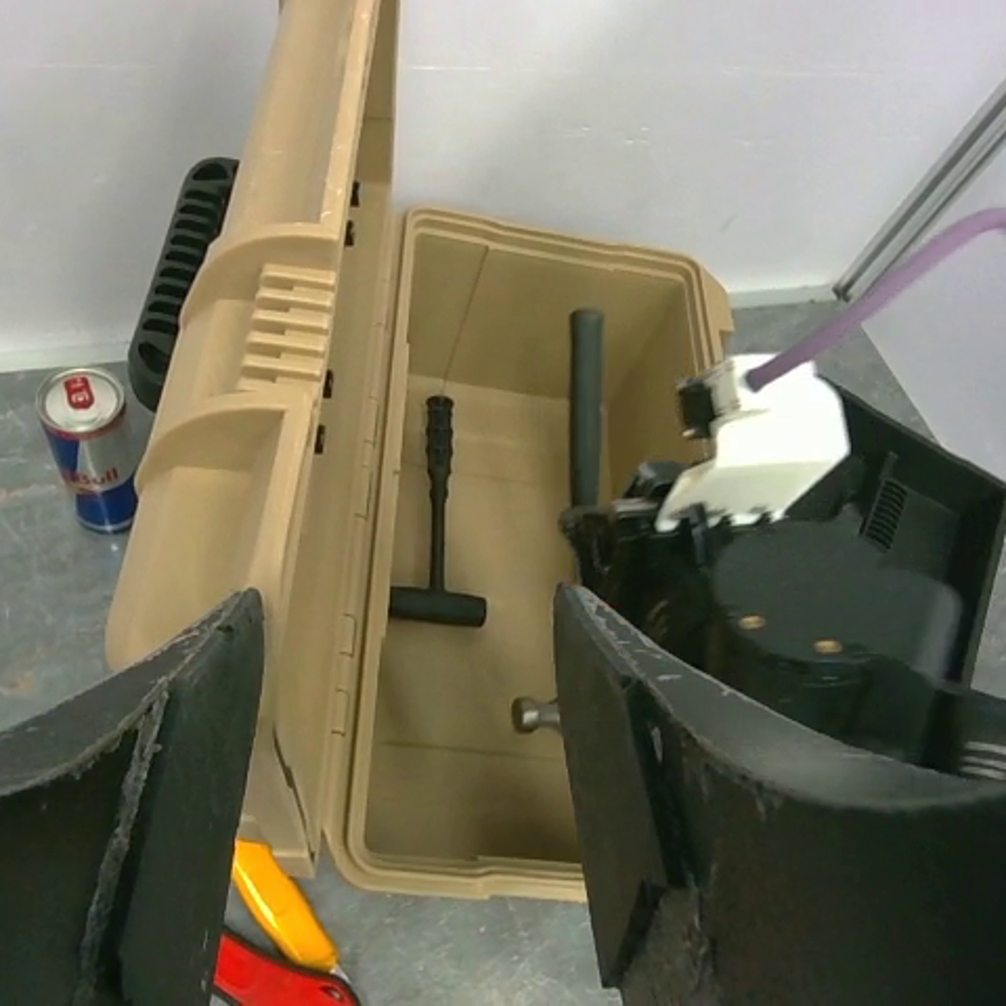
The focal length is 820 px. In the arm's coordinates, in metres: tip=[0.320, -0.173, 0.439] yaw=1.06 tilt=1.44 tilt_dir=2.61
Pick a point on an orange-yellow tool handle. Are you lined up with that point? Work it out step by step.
Orange-yellow tool handle: at (269, 891)
Where the gripper would land, going straight down: (292, 905)
Error right in the image: about -0.014 m
Error up in the image: about 0.007 m
Image right, in the arm's axes = (cos(yaw), sin(yaw)) = (cos(1.06), sin(1.06)) = (0.489, 0.872)
Image up, in the arm's axes = (-sin(yaw), cos(yaw)) = (-0.872, 0.489)
Move = error right * image right + error up * image up = -0.014 * (0.489, 0.872) + 0.007 * (-0.872, 0.489) = (-0.013, -0.009) m
Goal = tip + move = (0.320, -0.173) + (-0.013, -0.009) = (0.307, -0.182) m
Length of the move = sqrt((-0.013)^2 + (-0.009)^2) = 0.016 m
Lined up (within 0.02 m)? 0.016 < 0.02, so yes
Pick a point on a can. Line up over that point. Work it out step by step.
Can: at (82, 403)
Where the gripper would land, going straight down: (292, 905)
Error right in the image: about -0.155 m
Error up in the image: about 0.262 m
Image right, in the arm's axes = (cos(yaw), sin(yaw)) = (cos(1.06), sin(1.06)) = (0.489, 0.872)
Image up, in the arm's axes = (-sin(yaw), cos(yaw)) = (-0.872, 0.489)
Move = error right * image right + error up * image up = -0.155 * (0.489, 0.872) + 0.262 * (-0.872, 0.489) = (-0.304, -0.007) m
Goal = tip + move = (0.320, -0.173) + (-0.304, -0.007) = (0.016, -0.180) m
Length of the move = sqrt((-0.304)^2 + (-0.007)^2) = 0.304 m
Lined up already (within 0.02 m)? 0.304 >= 0.02, so no
